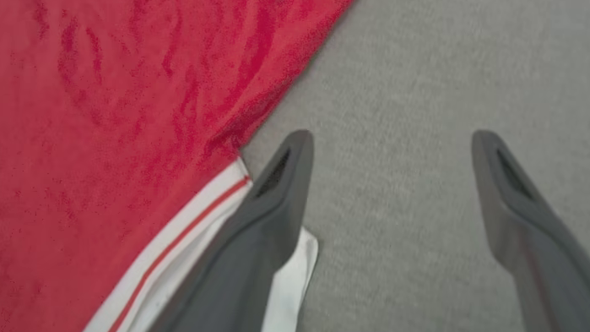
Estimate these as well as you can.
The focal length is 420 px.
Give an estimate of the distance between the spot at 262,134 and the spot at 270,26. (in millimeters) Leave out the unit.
71
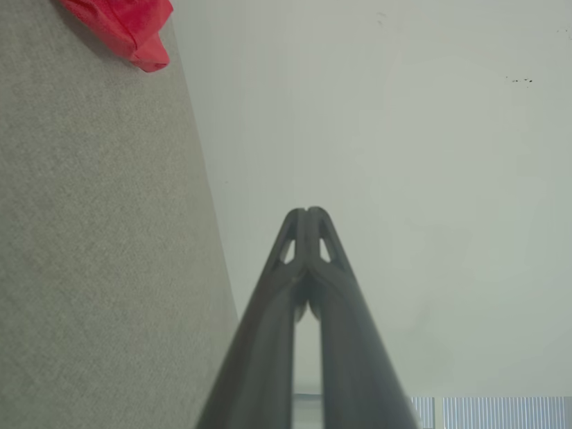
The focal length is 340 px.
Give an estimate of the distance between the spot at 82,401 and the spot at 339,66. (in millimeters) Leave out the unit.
497
